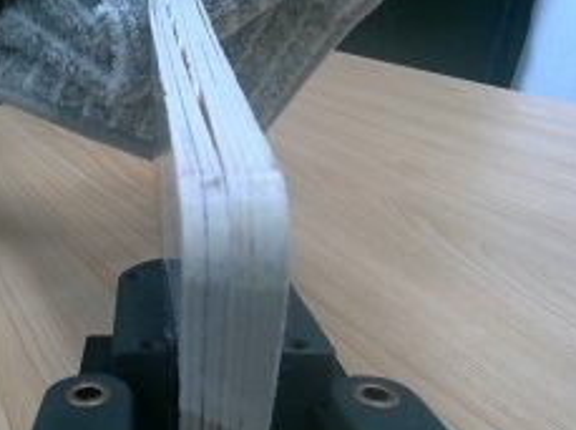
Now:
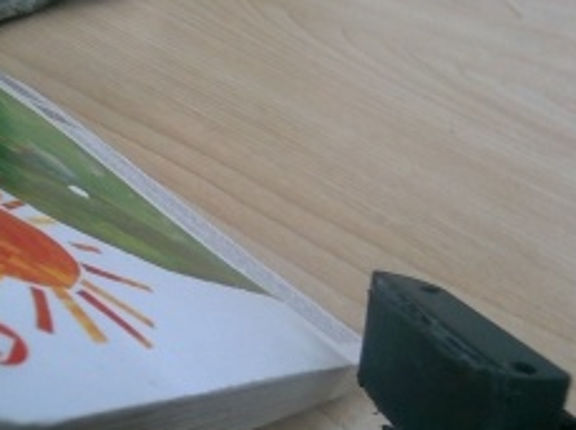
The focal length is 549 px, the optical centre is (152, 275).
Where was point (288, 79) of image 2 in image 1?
[426, 275]
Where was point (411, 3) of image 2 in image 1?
[549, 236]
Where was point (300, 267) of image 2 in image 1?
out of view
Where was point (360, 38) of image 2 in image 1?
[498, 256]
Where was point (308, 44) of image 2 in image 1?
[448, 251]
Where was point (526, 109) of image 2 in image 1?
out of view
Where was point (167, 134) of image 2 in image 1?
[312, 297]
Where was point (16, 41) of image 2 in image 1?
hidden
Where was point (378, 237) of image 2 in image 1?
[501, 424]
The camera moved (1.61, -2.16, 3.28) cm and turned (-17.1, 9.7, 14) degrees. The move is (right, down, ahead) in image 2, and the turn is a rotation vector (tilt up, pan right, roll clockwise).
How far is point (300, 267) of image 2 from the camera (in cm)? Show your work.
Match in image 1: out of view, so can't triangulate
Depth ~ 16.8 cm
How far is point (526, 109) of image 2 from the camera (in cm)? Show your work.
Match in image 1: out of view, so can't triangulate
Depth ~ 19.9 cm
